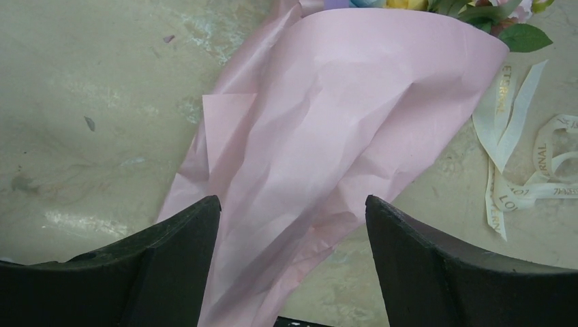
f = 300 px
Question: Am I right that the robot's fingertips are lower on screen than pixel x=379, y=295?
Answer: no

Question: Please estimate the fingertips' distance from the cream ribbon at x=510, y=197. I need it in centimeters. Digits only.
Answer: 38.6

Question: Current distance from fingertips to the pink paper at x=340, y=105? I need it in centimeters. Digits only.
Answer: 8.2

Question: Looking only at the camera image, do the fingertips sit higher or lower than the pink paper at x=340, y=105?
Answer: lower

